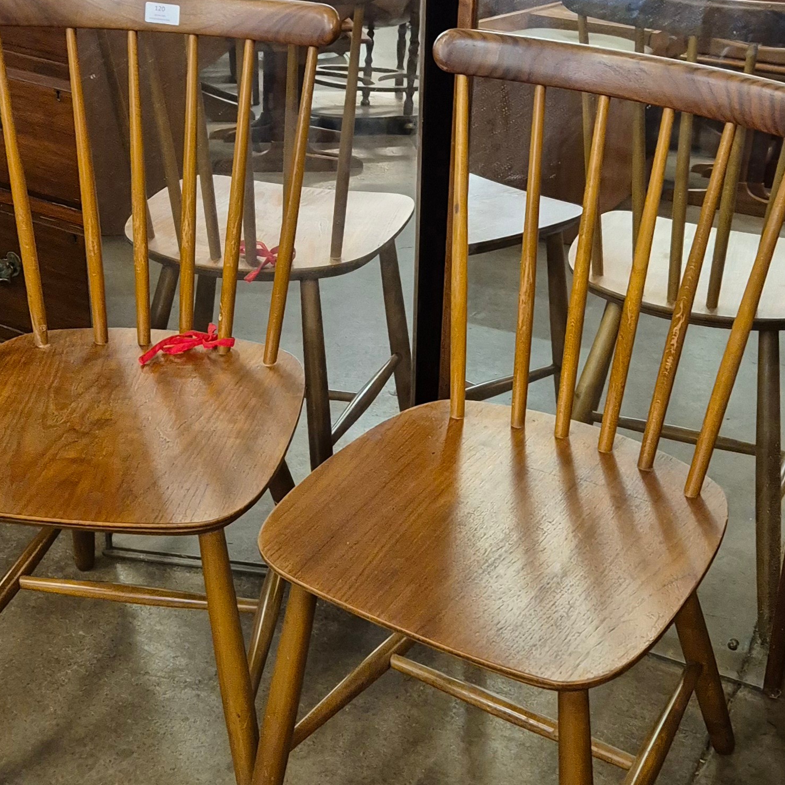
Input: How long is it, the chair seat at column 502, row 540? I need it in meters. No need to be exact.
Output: 0.4 m.
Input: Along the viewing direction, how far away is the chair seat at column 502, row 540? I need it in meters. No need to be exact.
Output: 1.5 m.
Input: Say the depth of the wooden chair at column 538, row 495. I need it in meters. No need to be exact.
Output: 1.5 m.
